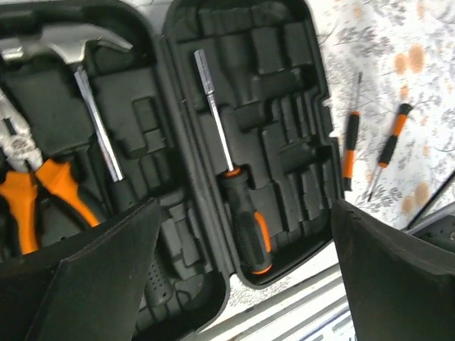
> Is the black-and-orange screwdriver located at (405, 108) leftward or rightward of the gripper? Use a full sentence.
To bring the tool in line with the black-and-orange screwdriver located at (405, 108), nudge it right.
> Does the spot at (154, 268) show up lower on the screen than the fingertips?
Yes.
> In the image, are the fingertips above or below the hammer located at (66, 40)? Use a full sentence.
In the image, the fingertips are below the hammer located at (66, 40).
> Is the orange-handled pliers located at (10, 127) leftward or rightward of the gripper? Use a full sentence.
To bring the tool in line with the orange-handled pliers located at (10, 127), nudge it left.
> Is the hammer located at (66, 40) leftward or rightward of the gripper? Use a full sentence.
To bring the tool in line with the hammer located at (66, 40), nudge it left.
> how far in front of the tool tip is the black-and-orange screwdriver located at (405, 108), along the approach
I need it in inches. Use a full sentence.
The black-and-orange screwdriver located at (405, 108) lies ahead of the gripper tips, along the gripper axis, by 9.9 inches.
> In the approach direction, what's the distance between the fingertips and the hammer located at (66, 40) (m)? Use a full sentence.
Only counting the approach direction, the hammer located at (66, 40) is forward of the fingertip plane by 0.103 metres.
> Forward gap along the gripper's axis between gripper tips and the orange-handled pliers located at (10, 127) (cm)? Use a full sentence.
The approach depth from the fingertips to the orange-handled pliers located at (10, 127) is about 5.5 centimetres.
